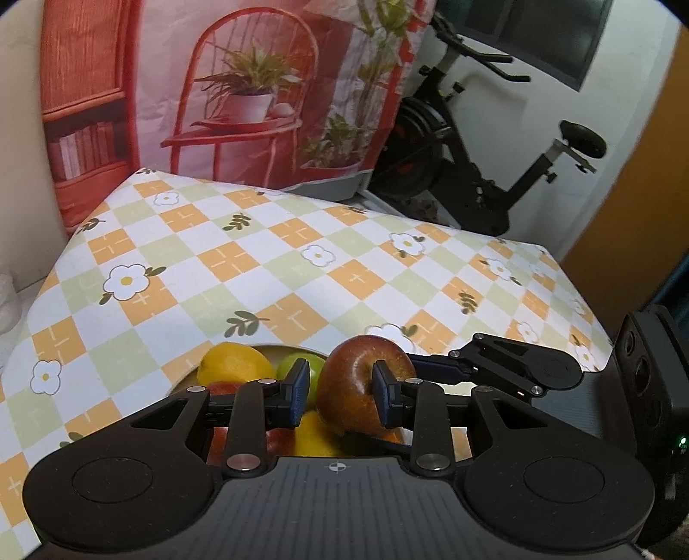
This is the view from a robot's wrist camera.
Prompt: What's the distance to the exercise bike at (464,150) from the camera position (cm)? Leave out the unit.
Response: 118.5

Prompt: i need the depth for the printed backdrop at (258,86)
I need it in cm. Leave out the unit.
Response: 70.9

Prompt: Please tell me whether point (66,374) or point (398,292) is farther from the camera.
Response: point (398,292)

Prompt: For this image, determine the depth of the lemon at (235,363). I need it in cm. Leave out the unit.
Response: 21.5

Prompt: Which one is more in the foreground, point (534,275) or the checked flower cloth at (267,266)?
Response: checked flower cloth at (267,266)

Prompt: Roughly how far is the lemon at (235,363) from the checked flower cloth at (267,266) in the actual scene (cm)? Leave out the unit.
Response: 17.8

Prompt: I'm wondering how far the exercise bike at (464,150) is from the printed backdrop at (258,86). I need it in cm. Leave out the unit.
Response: 88.2

